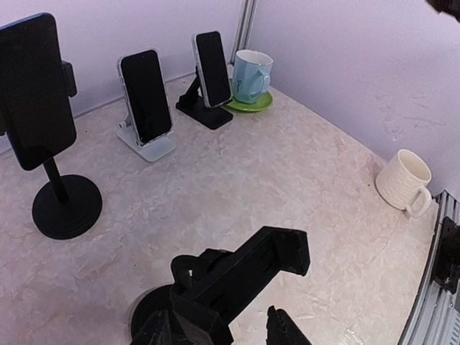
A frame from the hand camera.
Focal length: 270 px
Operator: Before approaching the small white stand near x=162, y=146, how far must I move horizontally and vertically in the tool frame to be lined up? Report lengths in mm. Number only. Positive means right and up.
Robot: -94, -60
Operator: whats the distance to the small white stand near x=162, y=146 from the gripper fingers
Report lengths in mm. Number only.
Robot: 416
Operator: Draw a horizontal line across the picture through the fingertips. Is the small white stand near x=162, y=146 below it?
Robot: no
